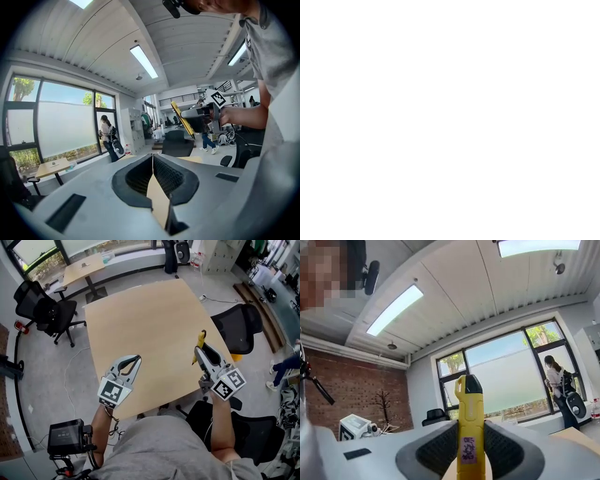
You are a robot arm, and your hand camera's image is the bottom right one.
camera depth of point (390, 295):
1.49m
farther object (point (438, 377) | point (493, 310)):
point (438, 377)
point (530, 376) ↔ point (408, 429) distance:
3.69m
farther from viewpoint point (455, 341) vs point (530, 376):
point (455, 341)
point (438, 377)–point (493, 310) distance:
2.31m
point (408, 429) depth (from camera):
2.72m
real distance point (455, 341) to point (390, 295):
1.78m
lens-to-point (479, 376) distance:
2.56m
